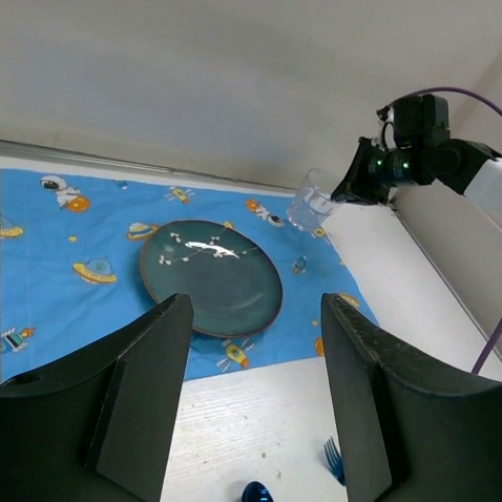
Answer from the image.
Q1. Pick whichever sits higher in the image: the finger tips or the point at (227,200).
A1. the point at (227,200)

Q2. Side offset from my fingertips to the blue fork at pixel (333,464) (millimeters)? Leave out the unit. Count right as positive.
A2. 83

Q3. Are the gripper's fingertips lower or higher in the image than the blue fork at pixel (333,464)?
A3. higher

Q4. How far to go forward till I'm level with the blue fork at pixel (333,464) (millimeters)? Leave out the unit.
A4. 33

